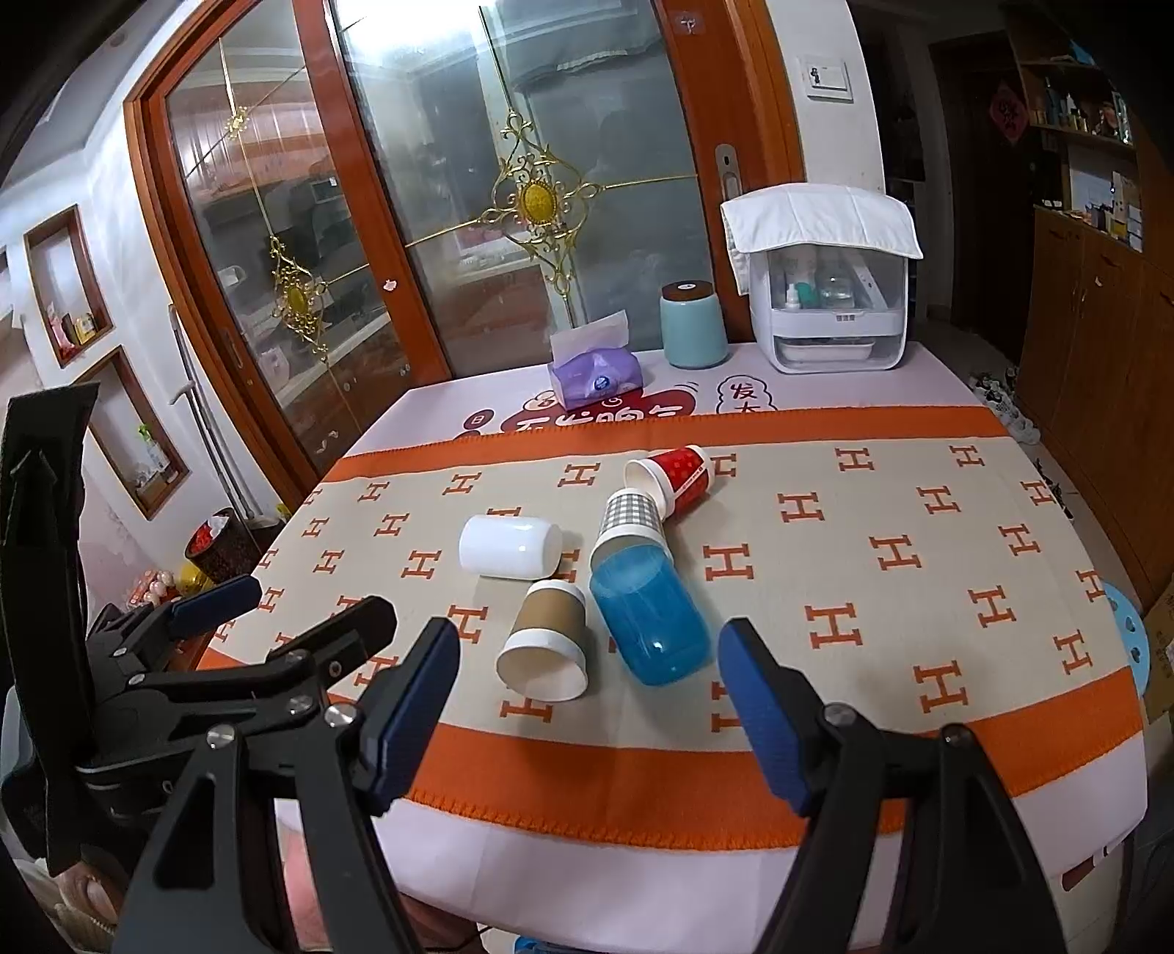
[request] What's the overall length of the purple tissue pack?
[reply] 142 millimetres
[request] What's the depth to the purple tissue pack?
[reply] 687 millimetres
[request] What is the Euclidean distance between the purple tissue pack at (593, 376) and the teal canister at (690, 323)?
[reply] 185 millimetres
